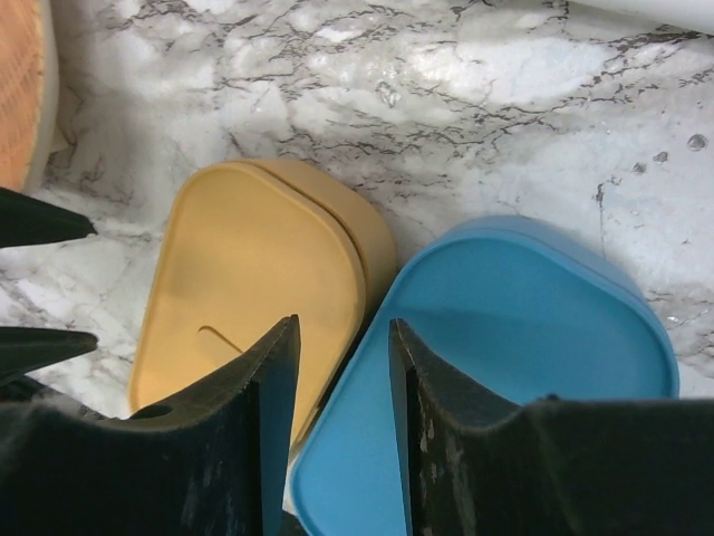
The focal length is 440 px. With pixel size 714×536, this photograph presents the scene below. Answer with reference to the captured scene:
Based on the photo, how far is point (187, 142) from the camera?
0.250m

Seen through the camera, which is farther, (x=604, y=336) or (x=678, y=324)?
(x=678, y=324)

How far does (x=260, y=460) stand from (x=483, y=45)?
0.563 ft

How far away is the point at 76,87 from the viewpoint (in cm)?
27.4

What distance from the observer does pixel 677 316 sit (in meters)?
0.174

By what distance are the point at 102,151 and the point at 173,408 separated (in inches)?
10.44

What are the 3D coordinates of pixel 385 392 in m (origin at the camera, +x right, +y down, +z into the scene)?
(0.011, 0.051, 0.185)

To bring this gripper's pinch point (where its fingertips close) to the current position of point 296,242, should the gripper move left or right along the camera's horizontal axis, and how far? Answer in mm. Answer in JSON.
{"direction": "left", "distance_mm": 20}

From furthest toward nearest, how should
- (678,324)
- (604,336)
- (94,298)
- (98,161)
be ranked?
(94,298) > (98,161) > (678,324) > (604,336)

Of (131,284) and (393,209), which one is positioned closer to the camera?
(393,209)

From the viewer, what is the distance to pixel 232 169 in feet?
0.591

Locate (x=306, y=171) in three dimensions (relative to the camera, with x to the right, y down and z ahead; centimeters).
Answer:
(-2.5, -4.6, 20.1)

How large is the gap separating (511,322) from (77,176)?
29.8 cm

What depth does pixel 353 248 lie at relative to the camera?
17.4 centimetres

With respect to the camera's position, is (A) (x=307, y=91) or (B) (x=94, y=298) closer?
(A) (x=307, y=91)

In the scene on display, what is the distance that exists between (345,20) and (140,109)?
141 millimetres

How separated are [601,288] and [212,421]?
0.404 feet

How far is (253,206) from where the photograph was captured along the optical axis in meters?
0.181

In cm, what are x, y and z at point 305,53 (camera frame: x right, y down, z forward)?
(-2.6, -10.4, 20.7)

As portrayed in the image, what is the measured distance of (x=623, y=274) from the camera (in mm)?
170

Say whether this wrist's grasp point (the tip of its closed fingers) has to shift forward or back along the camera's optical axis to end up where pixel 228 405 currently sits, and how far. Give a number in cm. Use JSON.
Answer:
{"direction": "back", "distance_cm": 7.3}

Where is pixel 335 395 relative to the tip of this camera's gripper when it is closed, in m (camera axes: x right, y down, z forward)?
(-0.005, 0.036, 0.045)

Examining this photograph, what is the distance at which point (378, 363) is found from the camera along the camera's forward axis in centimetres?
18.2

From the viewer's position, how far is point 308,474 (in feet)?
0.709

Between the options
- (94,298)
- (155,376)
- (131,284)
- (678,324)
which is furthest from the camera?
(94,298)

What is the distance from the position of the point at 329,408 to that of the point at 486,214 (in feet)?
0.366

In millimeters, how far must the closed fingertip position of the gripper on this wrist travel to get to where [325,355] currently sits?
41
